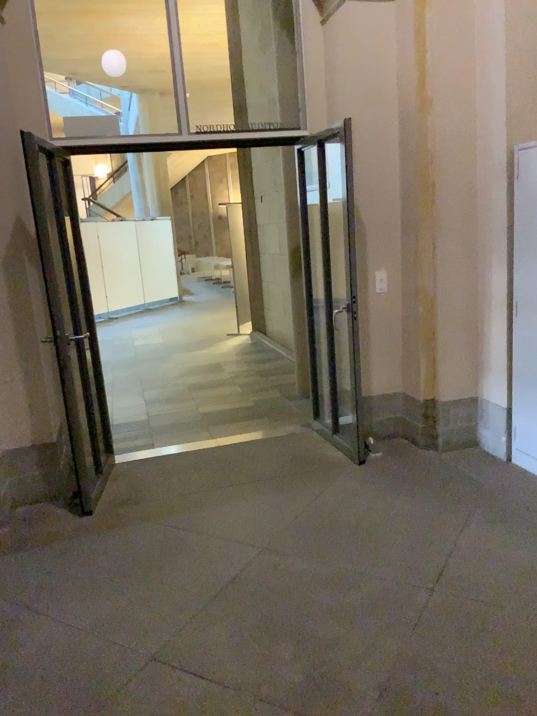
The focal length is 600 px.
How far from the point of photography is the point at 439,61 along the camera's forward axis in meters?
3.61

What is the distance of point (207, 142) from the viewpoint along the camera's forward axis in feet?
13.5

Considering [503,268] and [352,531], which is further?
[503,268]

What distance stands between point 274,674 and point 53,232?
263cm

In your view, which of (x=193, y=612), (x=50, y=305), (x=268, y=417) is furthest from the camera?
(x=268, y=417)

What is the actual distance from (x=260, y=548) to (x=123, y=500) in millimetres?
1071

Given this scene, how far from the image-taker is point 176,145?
4.04 meters

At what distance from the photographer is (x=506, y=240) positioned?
3.56m

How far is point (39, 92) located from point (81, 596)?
2906 millimetres

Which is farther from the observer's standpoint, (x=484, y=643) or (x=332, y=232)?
(x=332, y=232)

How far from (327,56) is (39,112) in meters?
1.93

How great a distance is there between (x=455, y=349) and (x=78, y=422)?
7.80ft

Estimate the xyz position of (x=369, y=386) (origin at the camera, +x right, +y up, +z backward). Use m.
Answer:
(0.74, -0.26, -4.36)

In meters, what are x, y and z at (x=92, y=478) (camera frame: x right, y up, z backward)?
(-1.14, -0.83, -3.88)

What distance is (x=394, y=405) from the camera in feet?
14.1

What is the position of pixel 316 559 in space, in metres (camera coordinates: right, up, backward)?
(0.23, -0.99, -2.81)

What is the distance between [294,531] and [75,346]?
1587 millimetres

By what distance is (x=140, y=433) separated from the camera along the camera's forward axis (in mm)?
4680

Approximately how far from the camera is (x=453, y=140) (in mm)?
3635

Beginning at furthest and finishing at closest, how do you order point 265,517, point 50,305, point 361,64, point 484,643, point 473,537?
1. point 361,64
2. point 50,305
3. point 265,517
4. point 473,537
5. point 484,643

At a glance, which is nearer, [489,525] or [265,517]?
[489,525]

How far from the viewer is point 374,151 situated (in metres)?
3.85

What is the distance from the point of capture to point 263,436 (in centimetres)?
448
